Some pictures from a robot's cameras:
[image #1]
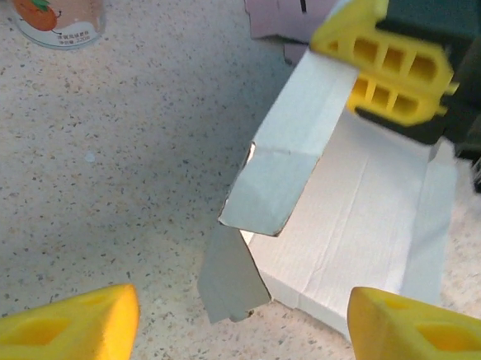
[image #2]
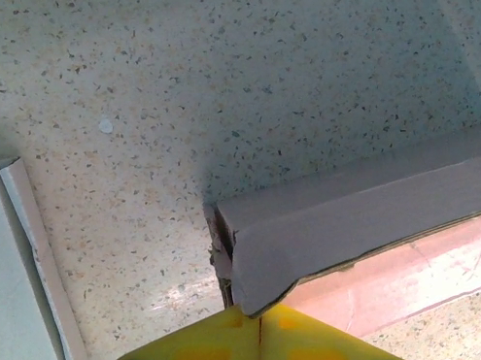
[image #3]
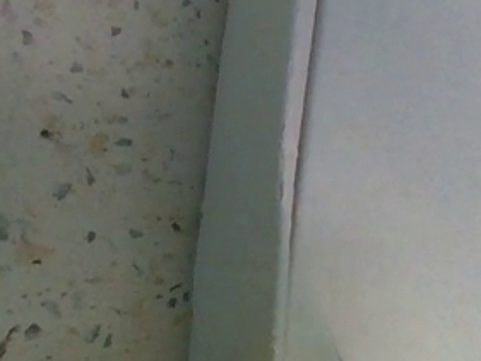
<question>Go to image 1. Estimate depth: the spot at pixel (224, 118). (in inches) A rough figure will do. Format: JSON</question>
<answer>{"estimate_in": 11}</answer>
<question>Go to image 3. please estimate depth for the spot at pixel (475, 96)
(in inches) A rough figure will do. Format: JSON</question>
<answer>{"estimate_in": 4}</answer>
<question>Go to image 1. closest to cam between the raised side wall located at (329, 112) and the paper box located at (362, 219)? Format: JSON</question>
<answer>{"estimate": "raised side wall"}</answer>
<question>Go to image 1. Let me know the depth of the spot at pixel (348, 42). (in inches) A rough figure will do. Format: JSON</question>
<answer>{"estimate_in": 5}</answer>
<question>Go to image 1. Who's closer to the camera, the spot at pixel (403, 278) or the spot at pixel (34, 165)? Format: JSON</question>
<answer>{"estimate": "spot at pixel (34, 165)"}</answer>
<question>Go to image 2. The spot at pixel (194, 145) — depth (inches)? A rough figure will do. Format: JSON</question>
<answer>{"estimate_in": 9}</answer>
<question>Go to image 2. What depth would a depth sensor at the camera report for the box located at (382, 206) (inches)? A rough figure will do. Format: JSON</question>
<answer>{"estimate_in": 4}</answer>
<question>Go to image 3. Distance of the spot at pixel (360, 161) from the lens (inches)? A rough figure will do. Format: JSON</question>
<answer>{"estimate_in": 4}</answer>
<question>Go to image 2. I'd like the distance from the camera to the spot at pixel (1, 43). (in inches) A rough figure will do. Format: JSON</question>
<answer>{"estimate_in": 8}</answer>
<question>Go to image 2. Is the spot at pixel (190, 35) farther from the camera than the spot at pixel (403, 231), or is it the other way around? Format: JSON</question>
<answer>{"estimate": "spot at pixel (190, 35)"}</answer>
